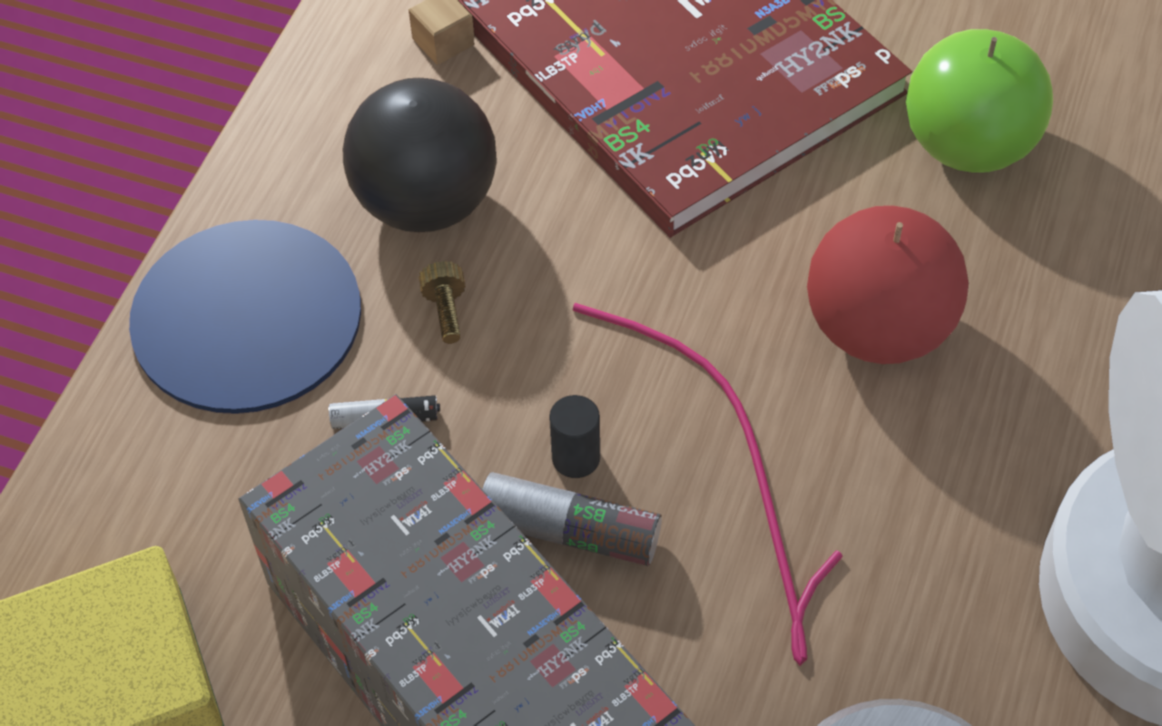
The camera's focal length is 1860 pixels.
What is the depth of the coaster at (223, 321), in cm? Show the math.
Actual size ≈ 9.8 cm
Edges: (131, 343), (357, 290)
Apparent size = √((357 - 131)² + (343 - 290)²) = 232 px
Distance = focal length · actual size / apparent size = 1860 · 9.8 / 232 = 78.6 cm
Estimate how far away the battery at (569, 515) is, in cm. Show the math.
Actual size ≈ 2.0 cm
Edges: (563, 543), (575, 492)
Apparent size = √((575 - 563)² + (543 - 492)²) = 52 px
Distance = focal length · actual size / apparent size = 1860 · 2.0 / 52 = 71.5 cm
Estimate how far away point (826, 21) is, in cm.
87.0
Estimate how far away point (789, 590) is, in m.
0.721
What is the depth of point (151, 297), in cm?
80.3
